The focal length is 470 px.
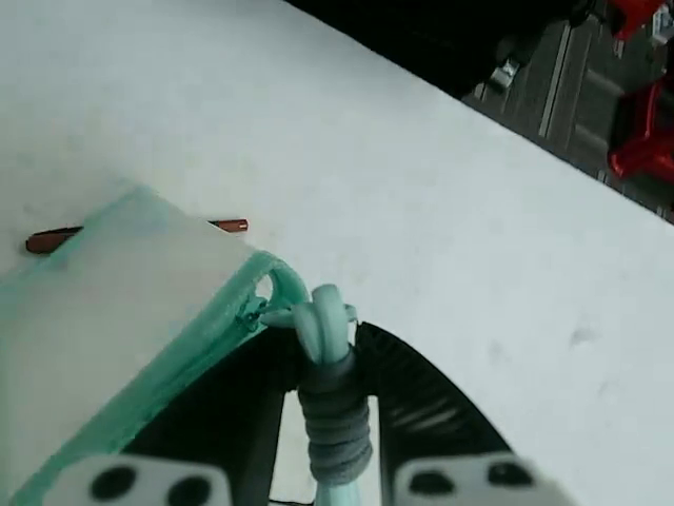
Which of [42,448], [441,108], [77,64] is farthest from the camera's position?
[441,108]

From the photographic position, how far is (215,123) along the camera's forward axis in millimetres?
367

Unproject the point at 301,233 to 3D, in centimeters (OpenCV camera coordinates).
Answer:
(-3.5, -1.5, 36.6)

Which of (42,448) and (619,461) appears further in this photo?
(619,461)

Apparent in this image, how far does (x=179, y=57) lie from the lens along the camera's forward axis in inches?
14.62

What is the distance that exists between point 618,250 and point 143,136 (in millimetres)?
431

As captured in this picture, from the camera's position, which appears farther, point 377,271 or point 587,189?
point 587,189

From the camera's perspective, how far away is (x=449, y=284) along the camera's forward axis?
39.4 centimetres

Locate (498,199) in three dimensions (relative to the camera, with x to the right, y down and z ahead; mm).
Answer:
(137, -48, 430)

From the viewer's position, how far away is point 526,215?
43.5 centimetres

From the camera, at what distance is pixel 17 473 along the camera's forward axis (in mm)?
273

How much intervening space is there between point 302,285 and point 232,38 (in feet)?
0.710

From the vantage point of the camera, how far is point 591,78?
1.482 m

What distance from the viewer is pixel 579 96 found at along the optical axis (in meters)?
1.444

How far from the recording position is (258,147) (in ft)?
1.224

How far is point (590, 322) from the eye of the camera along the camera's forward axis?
16.78 inches

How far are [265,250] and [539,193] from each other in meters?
0.263

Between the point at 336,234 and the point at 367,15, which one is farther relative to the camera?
the point at 367,15

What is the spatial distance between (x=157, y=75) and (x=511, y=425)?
38.7 cm

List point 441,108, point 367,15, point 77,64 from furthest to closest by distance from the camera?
point 367,15 > point 441,108 > point 77,64

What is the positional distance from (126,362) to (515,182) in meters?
0.352

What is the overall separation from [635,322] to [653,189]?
48.58 inches

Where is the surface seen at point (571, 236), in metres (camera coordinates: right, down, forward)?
(0.209, -0.015, 0.444)
